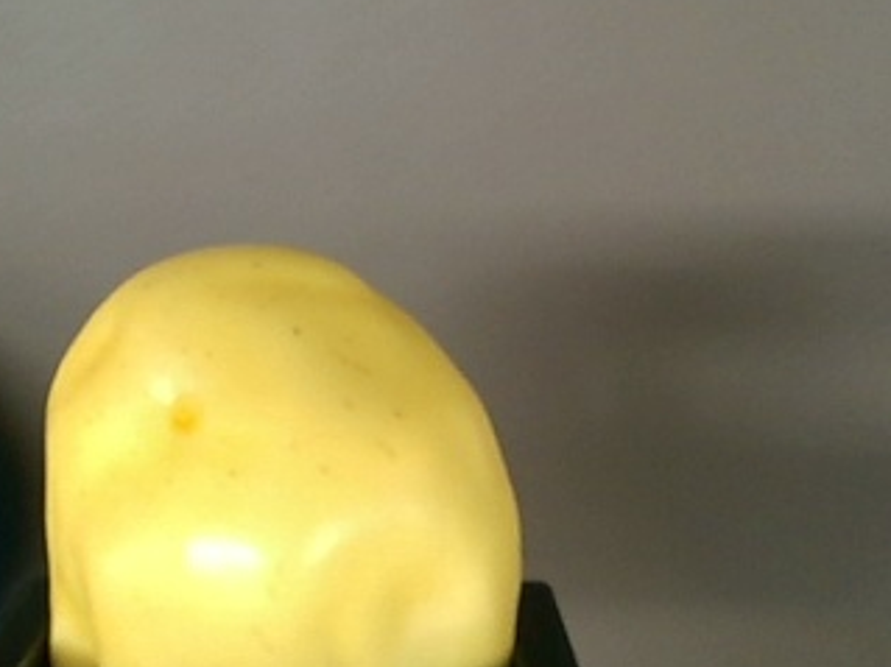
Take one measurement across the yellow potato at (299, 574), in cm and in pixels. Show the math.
Physical size ≈ 5.8 cm
Edges: (51, 574), (518, 574)
Size in the image = 518 - 51 = 467 px
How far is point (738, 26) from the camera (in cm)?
28.5
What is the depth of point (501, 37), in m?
0.295
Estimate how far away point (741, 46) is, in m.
0.286
